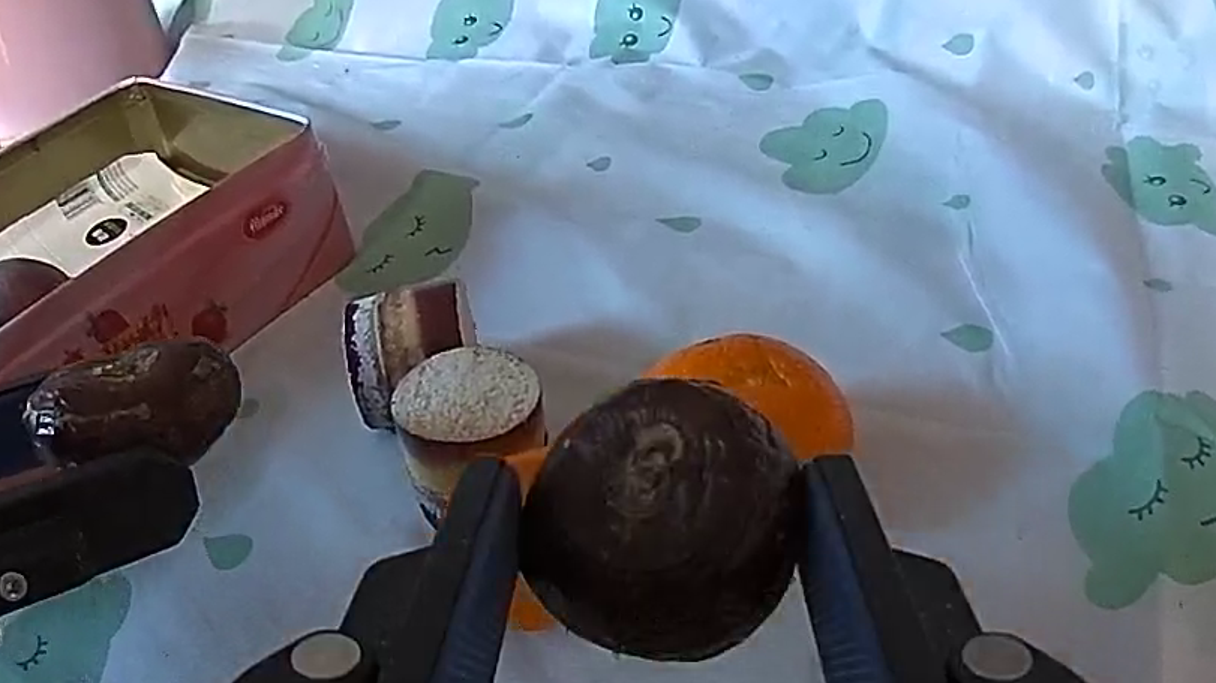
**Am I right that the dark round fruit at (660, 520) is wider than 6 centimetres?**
No.

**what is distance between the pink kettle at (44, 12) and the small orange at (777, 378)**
45.7 centimetres.

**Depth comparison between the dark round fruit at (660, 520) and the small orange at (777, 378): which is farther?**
The small orange.

